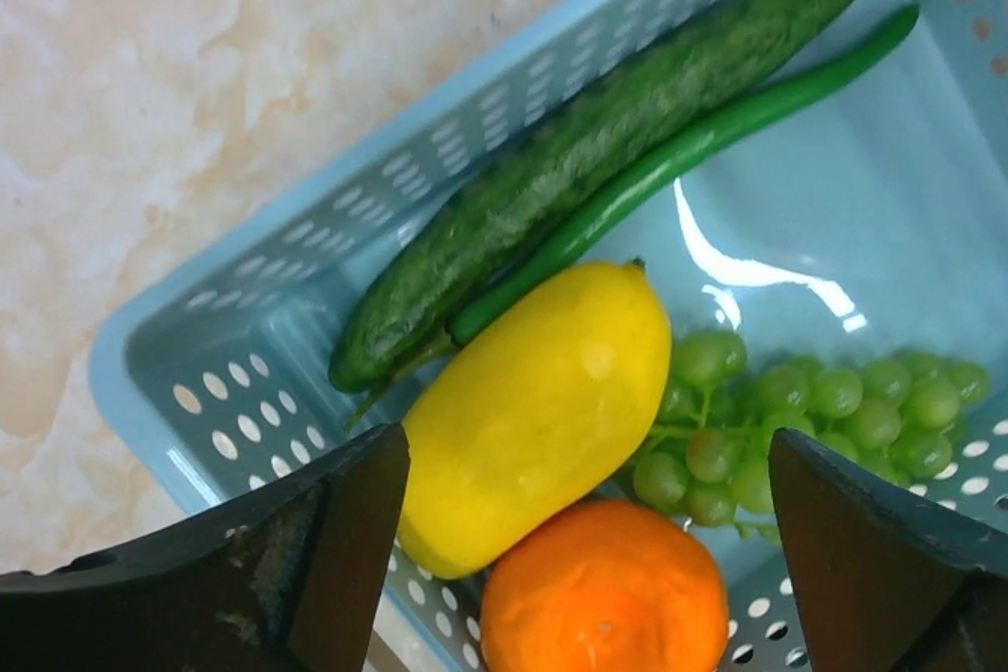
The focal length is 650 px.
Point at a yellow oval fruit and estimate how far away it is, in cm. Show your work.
Location: (531, 421)
Edges: (470, 343), (588, 490)
Size in the image = √((588 − 470)² + (490 − 343)²) = 189 px
Actual size ≈ 5.8 cm
Depth = focal length × actual size / size in the image = 650 × 5.8 / 189 = 19.9 cm
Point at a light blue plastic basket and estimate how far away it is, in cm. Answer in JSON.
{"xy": [937, 217], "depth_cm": 25.6}
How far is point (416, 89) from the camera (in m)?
0.227
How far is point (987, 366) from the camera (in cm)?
26.5
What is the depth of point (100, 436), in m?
0.229
